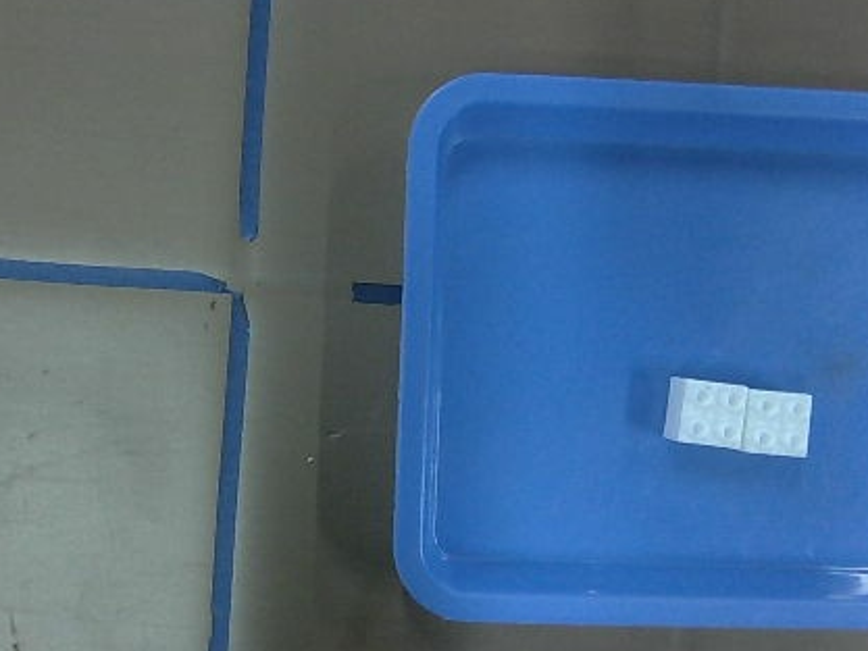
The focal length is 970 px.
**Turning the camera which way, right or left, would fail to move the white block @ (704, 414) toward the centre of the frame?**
left

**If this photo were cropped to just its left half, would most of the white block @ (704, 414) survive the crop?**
no

